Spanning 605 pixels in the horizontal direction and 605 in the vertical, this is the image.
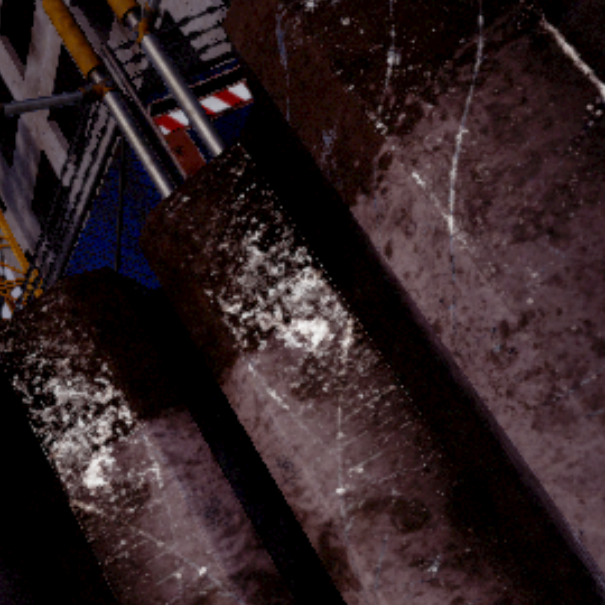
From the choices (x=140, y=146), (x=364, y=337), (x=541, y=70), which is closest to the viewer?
(x=541, y=70)

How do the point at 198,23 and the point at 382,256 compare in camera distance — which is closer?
the point at 382,256

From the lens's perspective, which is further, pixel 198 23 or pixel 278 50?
pixel 198 23

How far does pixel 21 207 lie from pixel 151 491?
27991 mm

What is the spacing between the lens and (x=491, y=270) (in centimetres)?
91

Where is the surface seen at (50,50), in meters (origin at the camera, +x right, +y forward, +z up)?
(-7.68, 22.10, 7.46)

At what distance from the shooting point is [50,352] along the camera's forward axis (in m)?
1.41

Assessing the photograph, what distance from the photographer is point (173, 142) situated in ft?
13.8

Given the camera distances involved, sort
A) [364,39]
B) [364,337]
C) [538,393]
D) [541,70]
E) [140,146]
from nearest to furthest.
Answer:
[538,393] → [541,70] → [364,39] → [364,337] → [140,146]

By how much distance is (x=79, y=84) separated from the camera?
23.8 meters

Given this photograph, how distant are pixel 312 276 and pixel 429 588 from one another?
56 cm

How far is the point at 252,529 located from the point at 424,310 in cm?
57

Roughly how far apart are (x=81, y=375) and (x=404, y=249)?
717mm

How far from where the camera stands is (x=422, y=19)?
1.01m

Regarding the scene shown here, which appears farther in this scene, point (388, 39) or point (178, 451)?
point (178, 451)

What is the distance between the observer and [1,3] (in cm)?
2393

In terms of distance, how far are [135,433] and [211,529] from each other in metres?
0.24

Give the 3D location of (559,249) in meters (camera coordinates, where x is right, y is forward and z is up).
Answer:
(0.28, 0.90, 0.05)

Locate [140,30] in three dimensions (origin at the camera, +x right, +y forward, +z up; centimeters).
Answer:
(-47, 213, 75)

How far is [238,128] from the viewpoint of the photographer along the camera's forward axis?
4.78 m

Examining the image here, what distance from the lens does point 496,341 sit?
0.92 m

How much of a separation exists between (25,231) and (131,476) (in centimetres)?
2810

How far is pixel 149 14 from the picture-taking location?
6.86 feet
